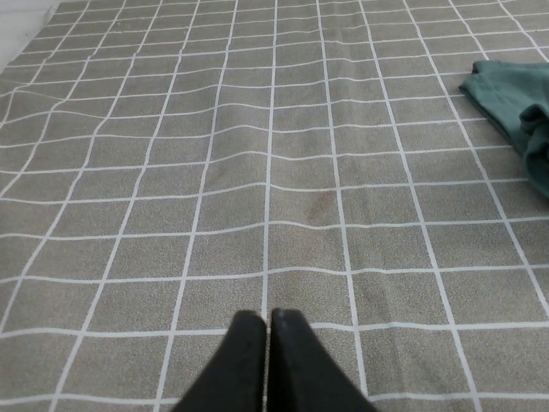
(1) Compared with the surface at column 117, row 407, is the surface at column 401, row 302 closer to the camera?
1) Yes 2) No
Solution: 2)
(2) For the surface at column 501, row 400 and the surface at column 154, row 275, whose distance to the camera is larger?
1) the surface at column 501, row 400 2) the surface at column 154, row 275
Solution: 2)
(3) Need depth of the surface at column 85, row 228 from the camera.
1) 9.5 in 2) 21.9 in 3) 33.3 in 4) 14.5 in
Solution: 4)
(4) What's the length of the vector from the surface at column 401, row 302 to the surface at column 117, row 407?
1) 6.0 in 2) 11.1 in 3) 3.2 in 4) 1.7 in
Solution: 1)
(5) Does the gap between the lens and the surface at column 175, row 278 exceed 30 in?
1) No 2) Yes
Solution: 1)
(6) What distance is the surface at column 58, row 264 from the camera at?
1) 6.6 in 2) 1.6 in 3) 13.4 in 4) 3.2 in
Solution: 3)
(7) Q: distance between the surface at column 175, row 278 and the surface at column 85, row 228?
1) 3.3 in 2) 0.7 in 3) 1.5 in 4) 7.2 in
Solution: 1)
